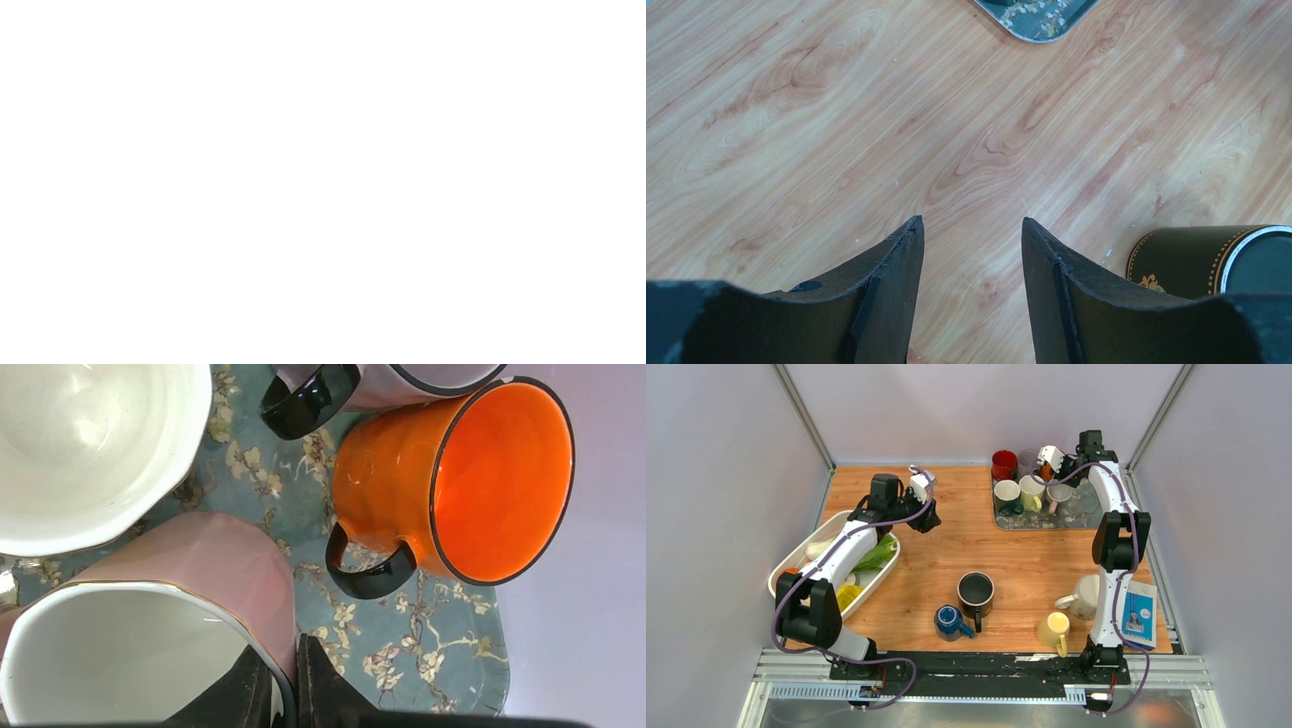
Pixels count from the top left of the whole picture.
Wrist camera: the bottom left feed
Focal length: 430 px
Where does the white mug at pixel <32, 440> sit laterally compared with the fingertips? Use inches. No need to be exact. 4 inches to the left, roughly.
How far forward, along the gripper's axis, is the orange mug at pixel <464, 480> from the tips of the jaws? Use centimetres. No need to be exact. Roughly 13 centimetres ahead of the tips.
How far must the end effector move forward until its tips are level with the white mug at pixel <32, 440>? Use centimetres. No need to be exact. Still 8 centimetres.
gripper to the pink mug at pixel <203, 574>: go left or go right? I'm going with left.
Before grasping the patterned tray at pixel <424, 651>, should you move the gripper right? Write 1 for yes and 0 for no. 1
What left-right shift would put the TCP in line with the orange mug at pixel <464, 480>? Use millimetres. Probably 109 millimetres to the right.
